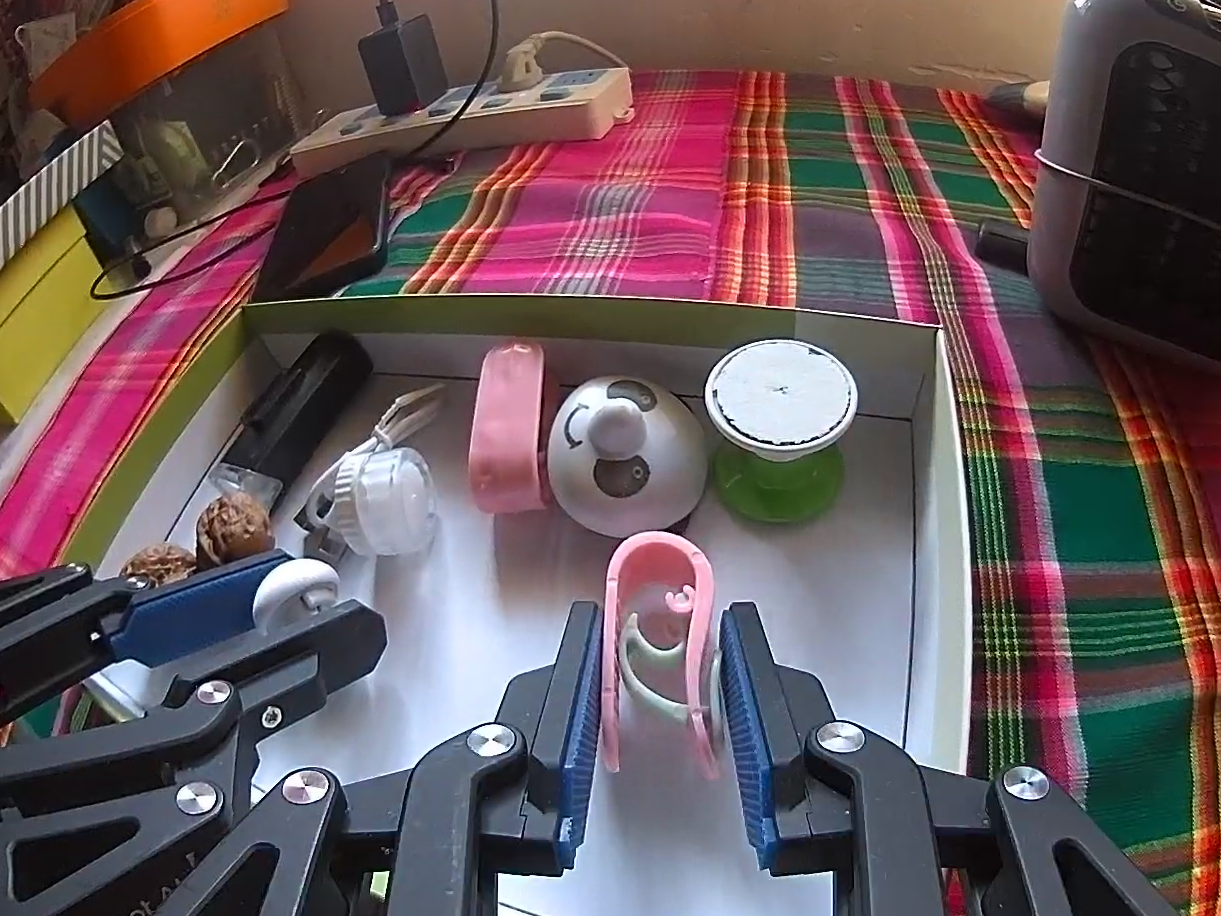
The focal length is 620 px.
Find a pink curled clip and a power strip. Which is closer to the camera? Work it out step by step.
Pink curled clip: at (513, 412), depth ≈ 15.3 cm
Power strip: at (574, 105), depth ≈ 30.8 cm
Depths: 15.3 < 30.8
Answer: pink curled clip
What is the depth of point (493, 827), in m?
0.067
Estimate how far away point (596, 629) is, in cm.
11.2
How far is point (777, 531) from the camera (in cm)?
15.0
